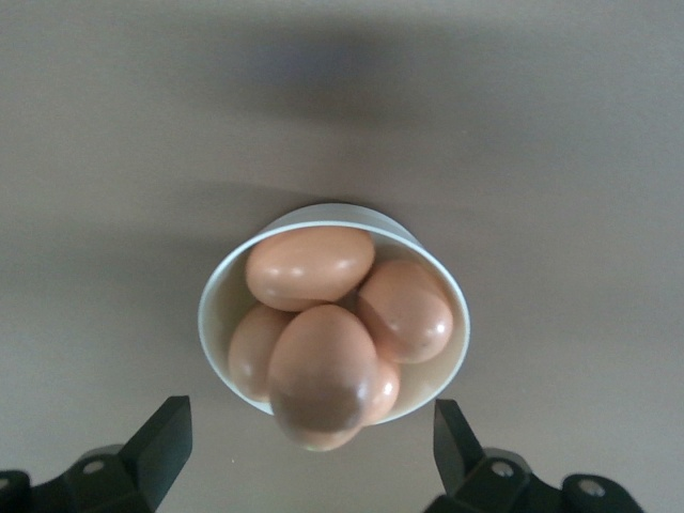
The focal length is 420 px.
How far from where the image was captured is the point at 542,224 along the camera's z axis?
0.653ft

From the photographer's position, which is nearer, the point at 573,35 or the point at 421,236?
the point at 573,35

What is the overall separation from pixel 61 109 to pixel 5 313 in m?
0.135

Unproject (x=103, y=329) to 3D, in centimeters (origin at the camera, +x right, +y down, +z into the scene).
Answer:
(-14.2, 4.2, 24.1)

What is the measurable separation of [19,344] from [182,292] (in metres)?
0.116

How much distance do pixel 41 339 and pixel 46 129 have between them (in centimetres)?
13.4

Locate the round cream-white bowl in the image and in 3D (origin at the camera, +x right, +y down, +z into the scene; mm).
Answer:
[218, 311], at (-58, 25, 191)

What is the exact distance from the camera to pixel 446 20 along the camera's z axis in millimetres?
157

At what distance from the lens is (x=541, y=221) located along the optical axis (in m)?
0.198

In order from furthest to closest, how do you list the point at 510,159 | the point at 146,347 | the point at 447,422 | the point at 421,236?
the point at 146,347, the point at 421,236, the point at 510,159, the point at 447,422

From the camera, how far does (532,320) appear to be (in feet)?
0.750

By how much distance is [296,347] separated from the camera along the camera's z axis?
0.552ft

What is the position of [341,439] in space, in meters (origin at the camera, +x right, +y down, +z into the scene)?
(-0.001, 0.075, 0.169)

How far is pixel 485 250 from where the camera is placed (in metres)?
0.207

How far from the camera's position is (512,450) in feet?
0.942

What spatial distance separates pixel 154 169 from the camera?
19.0 centimetres

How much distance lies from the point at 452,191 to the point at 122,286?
18.0 centimetres

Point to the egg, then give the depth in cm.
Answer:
(322, 373), 16.3 cm

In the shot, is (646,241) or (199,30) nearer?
(199,30)
